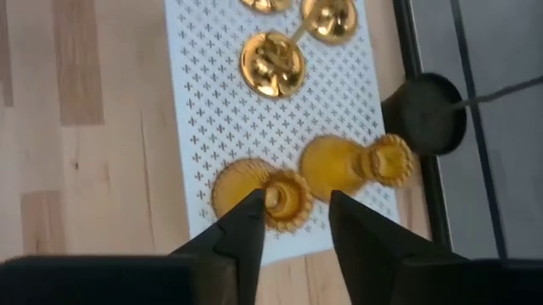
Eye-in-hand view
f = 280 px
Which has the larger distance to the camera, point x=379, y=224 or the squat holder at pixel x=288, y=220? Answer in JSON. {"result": "squat holder at pixel x=288, y=220"}
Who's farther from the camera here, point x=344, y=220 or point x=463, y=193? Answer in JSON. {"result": "point x=463, y=193"}
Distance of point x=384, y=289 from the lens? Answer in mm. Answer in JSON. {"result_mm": 63}
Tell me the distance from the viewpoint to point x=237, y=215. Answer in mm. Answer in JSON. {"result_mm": 79}
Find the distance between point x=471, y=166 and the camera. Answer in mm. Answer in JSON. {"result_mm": 1708}
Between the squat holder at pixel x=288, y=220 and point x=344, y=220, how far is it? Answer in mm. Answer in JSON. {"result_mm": 100}
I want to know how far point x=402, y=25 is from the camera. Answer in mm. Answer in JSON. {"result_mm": 500}
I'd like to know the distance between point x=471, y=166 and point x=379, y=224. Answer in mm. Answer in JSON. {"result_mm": 2035}
